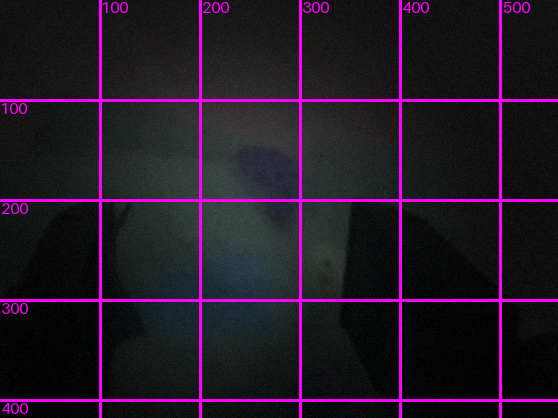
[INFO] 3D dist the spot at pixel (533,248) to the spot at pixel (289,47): 0.075 m
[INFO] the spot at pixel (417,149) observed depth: 0.159 m
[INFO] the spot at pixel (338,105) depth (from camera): 0.160 m
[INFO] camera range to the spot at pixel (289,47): 0.164 m
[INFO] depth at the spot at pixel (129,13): 0.160 m
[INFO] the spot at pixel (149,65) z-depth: 0.155 m
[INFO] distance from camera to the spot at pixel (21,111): 0.145 m
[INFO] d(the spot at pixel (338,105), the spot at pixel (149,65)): 0.048 m
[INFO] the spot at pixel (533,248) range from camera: 0.155 m
